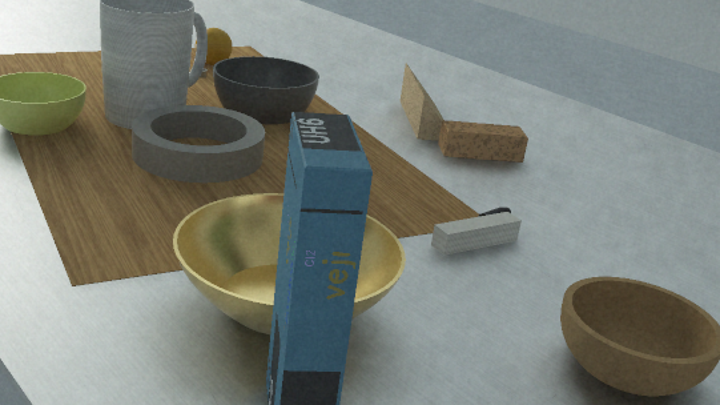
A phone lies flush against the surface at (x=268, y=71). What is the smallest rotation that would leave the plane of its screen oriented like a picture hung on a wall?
Approximately 12 degrees.
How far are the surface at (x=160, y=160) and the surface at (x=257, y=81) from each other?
Approximately 8.6 in.
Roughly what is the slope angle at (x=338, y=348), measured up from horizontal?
Approximately 90 degrees.
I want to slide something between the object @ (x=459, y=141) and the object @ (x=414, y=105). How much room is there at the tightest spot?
Approximately 0.4 in.
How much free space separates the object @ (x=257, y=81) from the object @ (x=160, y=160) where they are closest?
Approximately 1.2 in.
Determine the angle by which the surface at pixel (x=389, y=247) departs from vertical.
Approximately 25 degrees.
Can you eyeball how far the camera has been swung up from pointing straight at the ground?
Approximately 65 degrees.
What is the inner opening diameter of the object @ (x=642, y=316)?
Approximately 2.9 in.
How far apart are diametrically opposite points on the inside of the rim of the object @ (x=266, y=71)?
Approximately 3.7 in.
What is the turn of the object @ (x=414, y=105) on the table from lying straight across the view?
Approximately 84 degrees.
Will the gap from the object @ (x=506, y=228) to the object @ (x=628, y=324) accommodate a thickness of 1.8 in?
Yes.
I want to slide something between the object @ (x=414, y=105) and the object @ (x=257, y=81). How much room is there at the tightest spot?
Approximately 3.6 in.
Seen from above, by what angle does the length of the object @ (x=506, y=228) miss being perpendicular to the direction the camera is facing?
Approximately 32 degrees.
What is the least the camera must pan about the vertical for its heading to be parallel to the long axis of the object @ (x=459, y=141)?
Approximately 82 degrees.
